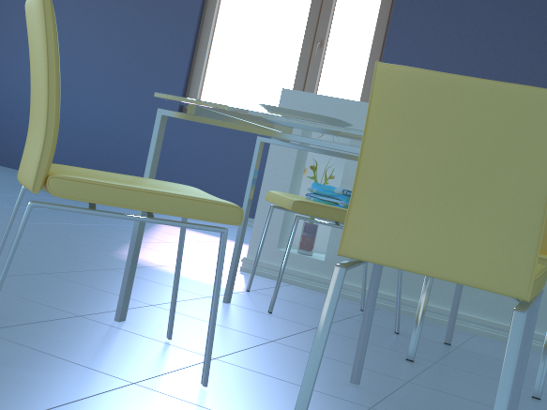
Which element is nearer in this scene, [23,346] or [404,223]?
[404,223]

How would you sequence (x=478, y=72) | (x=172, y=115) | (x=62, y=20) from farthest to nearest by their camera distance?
(x=62, y=20) > (x=478, y=72) > (x=172, y=115)

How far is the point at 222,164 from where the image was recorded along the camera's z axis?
6.07 meters

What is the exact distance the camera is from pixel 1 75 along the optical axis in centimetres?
687

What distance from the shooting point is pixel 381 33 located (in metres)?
5.69

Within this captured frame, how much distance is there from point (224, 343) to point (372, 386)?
15.5 inches

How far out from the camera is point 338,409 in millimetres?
1750

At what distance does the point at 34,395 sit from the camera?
1446 millimetres

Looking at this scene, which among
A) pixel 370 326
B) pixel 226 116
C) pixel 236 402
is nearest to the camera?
pixel 236 402

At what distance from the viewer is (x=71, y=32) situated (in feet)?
21.7

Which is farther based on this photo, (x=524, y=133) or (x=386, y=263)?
(x=386, y=263)

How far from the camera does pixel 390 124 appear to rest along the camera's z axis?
152 centimetres

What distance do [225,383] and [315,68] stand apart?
4324 millimetres

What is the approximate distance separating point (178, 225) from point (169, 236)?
2665 mm

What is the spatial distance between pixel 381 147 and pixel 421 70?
0.16 meters

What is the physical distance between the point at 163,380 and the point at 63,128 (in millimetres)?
5218

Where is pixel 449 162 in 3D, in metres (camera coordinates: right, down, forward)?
(0.32, -0.08, 1.48)

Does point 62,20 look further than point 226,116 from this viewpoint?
Yes

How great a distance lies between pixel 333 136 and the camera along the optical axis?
7.11 feet

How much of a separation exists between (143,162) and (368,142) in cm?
492

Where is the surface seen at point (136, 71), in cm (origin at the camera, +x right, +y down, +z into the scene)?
(-105, -102, 638)

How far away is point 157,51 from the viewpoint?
6.31m

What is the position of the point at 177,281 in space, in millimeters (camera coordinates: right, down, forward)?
(-231, 186, 2021)
